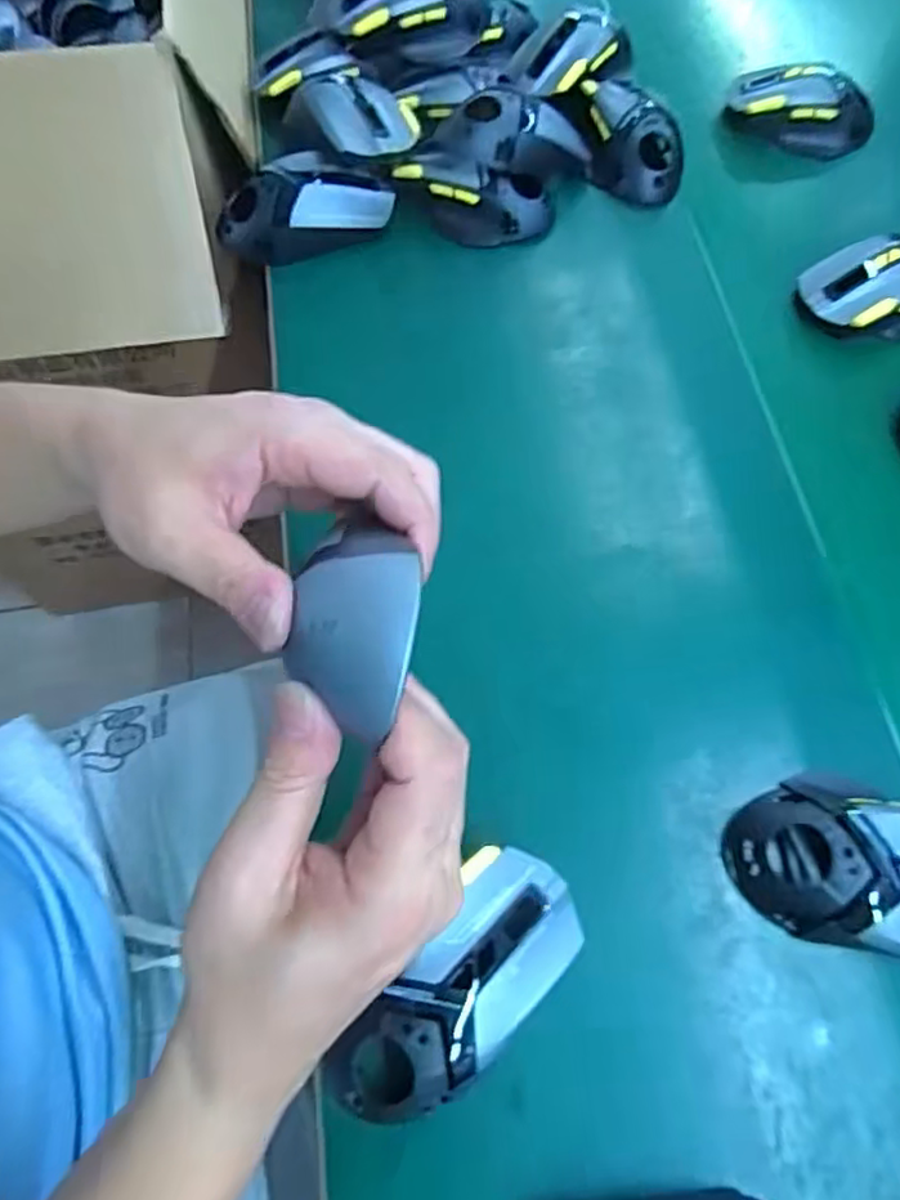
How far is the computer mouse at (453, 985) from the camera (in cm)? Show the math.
Opposite edges: (549, 865), (367, 1122)
Actual size: about 13.1 cm
Size in pixels = sqrt((549 - 367)^2 + (1122 - 865)^2) = 315 px
Focal length: about 750 px
Depth = focal length * actual size / size in pixels = 750 * 13.1 / 315 = 31.2 cm
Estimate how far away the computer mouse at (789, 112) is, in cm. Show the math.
Opposite edges: (733, 84), (873, 131)
Actual size: about 11.5 cm
Size in pixels = sqrt((873 - 733)^2 + (131 - 84)^2) = 148 px
Depth = focal length * actual size / size in pixels = 750 * 11.5 / 148 = 58.3 cm
